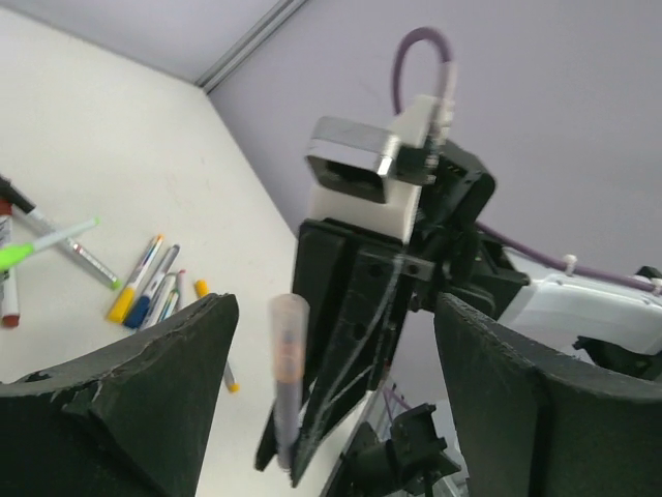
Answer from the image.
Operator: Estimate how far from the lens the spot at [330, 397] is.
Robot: about 209 mm
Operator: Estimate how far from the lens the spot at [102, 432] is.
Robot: about 67 mm
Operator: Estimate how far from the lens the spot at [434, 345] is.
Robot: about 822 mm
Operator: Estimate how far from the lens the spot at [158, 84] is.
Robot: about 708 mm
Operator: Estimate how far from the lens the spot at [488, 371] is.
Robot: about 95 mm
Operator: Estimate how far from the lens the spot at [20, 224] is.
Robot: about 352 mm
